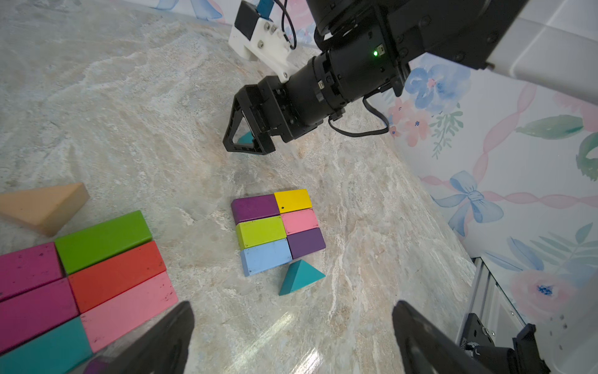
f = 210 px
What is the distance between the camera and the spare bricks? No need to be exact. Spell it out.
eighteen centimetres

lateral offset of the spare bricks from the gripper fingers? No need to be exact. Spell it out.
fifteen centimetres left

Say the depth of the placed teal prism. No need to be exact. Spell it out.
twenty-five centimetres

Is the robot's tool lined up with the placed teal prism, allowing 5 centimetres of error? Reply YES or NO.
NO

